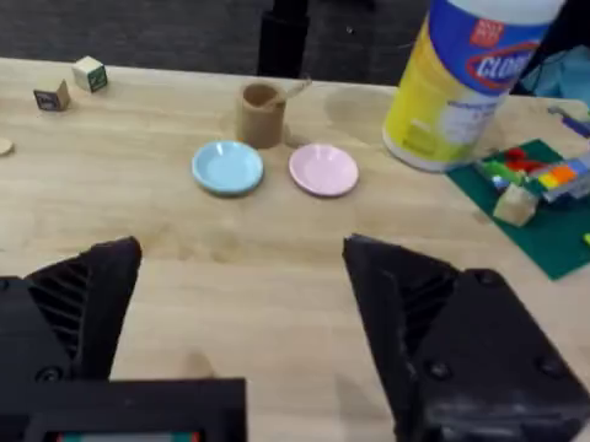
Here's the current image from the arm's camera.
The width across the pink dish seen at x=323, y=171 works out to 8 cm.
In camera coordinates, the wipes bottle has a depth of 44 cm.
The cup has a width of 5 cm.
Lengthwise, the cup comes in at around 8 cm.
